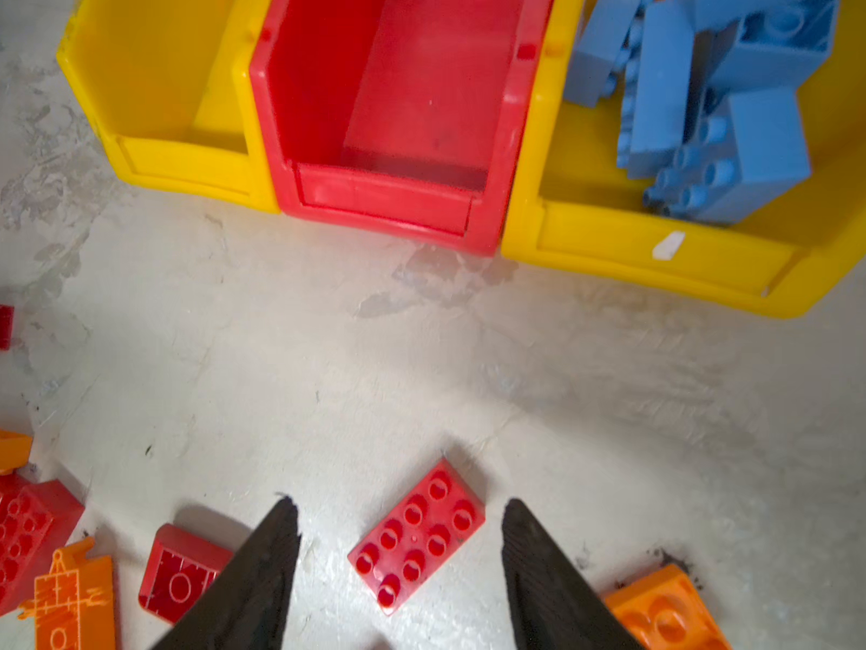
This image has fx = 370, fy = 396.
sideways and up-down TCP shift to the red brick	right 0.7 cm and down 7.9 cm
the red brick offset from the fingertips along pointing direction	5.4 cm
